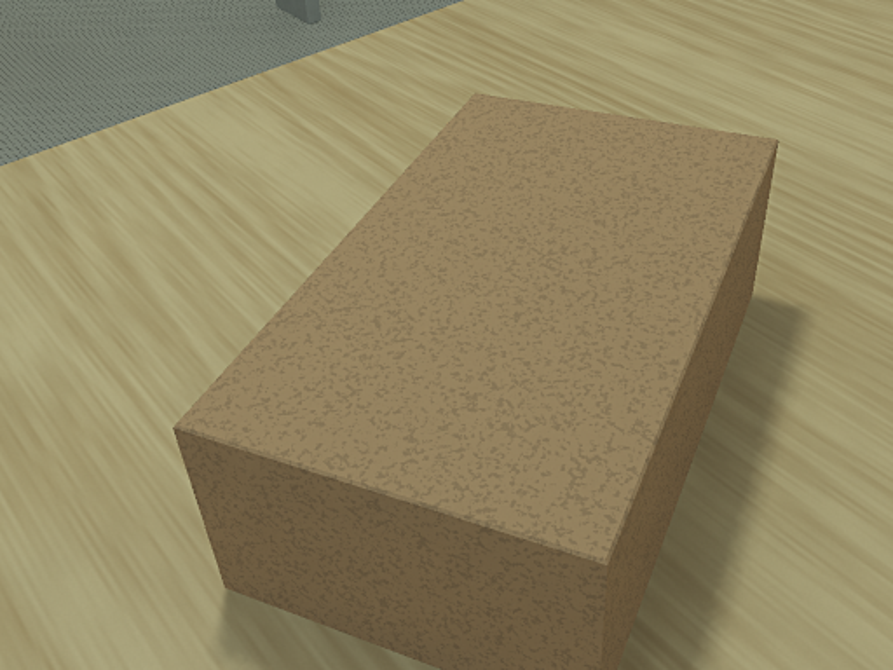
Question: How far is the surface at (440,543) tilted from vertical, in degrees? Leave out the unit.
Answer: 0

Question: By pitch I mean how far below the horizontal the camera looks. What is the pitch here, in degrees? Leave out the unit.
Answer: 40

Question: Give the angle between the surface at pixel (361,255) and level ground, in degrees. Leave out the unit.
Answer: 0

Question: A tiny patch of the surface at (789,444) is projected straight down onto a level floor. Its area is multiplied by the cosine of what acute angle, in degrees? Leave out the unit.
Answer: 0

